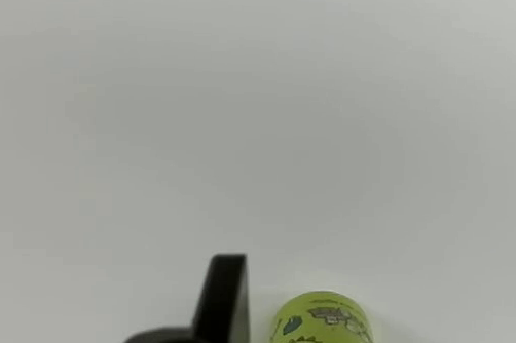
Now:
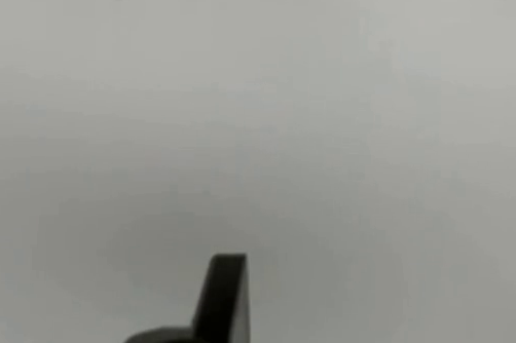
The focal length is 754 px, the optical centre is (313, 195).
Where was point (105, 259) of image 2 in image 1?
[238, 160]
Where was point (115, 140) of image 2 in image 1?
[247, 71]
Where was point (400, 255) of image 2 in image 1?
[461, 161]
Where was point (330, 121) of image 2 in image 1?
[411, 57]
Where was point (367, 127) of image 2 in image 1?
[439, 62]
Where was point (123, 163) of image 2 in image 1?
[253, 89]
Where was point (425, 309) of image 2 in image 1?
[479, 203]
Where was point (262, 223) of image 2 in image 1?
[356, 135]
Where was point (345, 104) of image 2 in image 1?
[423, 44]
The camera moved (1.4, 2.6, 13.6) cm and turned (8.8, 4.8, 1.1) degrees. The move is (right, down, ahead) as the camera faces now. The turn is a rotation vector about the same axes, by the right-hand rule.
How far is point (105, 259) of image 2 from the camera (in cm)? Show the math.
In image 1: (238, 160)
Lens distortion: small
Corrected for the turn = (238, 160) rotated by (-8.8, -4.8, -1.1) degrees = (173, 279)
Parallax in x = 173 - 105 = 68 px
Pixels from centre = 173 - 313 = -140 px
Depth = (focal length · move right - pixels from centre · move ahead) / parallax = (754 · 1.4 - (-140) · 13.6) / 68 = (1055.6 - (-1904)) / 68 = 2959.6 / 68 = 43.5 cm
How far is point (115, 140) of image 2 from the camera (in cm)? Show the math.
In image 1: (247, 71)
Lens distortion: small
Corrected for the turn = (247, 71) rotated by (-8.8, -4.8, -1.1) degrees = (183, 189)
Parallax in x = 183 - 115 = 68 px
Pixels from centre = 183 - 313 = -130 px
Depth = (focal length · move right - pixels from centre · move ahead) / parallax = (754 · 1.4 - (-130) · 13.6) / 68 = (1055.6 - (-1768)) / 68 = 2823.6 / 68 = 41.5 cm
